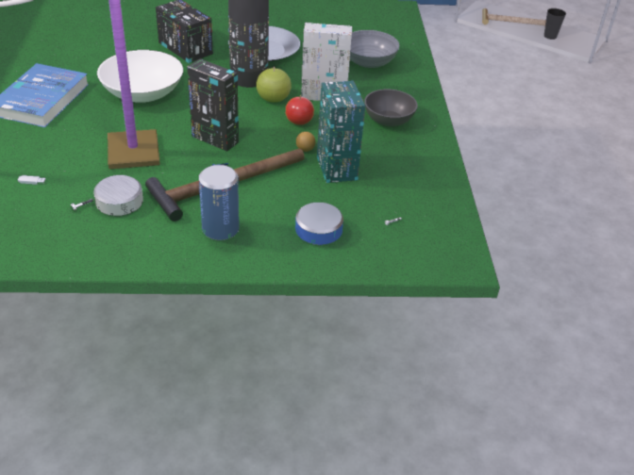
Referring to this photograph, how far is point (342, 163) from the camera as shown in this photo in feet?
4.948

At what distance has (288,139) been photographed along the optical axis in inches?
64.55

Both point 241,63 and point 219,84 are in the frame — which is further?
point 241,63

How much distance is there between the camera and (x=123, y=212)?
1420 millimetres

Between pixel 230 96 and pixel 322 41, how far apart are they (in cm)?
26.6

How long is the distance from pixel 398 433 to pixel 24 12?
1.404 m

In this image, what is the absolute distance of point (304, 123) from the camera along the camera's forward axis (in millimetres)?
1667

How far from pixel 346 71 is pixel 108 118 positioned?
20.46 inches

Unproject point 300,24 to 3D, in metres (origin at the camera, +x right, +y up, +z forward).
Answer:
(-0.043, 0.549, 2.032)

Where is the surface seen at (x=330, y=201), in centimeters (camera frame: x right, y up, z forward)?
(2.6, 6.9, 149.1)

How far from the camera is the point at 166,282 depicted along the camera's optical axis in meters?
1.308

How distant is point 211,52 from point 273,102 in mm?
265

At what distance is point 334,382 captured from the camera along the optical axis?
193.1cm

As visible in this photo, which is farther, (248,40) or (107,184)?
(248,40)

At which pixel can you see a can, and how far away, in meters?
[219, 202], 1.330 meters

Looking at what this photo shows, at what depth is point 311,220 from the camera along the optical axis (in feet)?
4.566

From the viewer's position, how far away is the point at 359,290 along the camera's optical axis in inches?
52.53

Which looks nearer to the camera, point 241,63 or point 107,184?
point 107,184

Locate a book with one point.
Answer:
[39, 95]

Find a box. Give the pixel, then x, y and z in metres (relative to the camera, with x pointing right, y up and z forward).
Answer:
(325,57), at (0.017, 0.387, 1.686)
